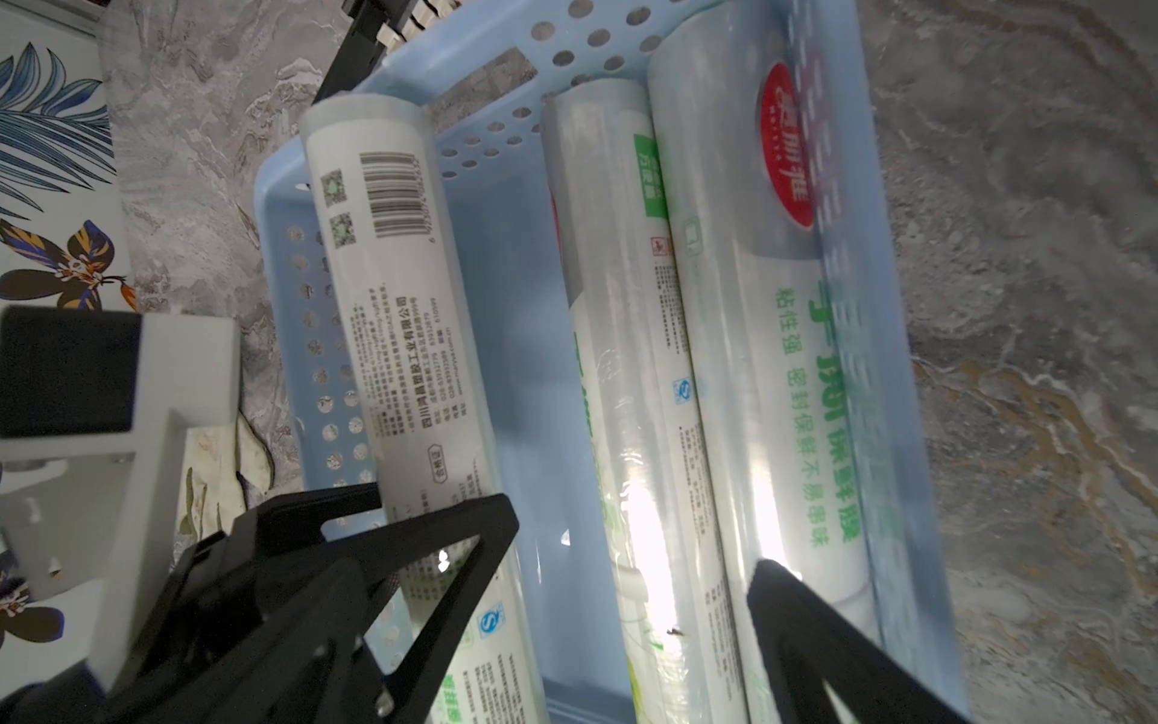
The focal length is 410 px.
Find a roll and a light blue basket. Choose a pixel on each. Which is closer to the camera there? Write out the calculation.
Roll: pixel (605, 179), depth ≈ 16.3 cm
Light blue basket: pixel (496, 182), depth ≈ 23.4 cm
Compare the depths: 16.3 < 23.4
Closer to the camera: roll
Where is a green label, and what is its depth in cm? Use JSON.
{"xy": [645, 144], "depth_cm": 16.1}
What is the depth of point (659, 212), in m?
0.16
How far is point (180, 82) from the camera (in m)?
0.42
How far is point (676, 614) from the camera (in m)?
0.16
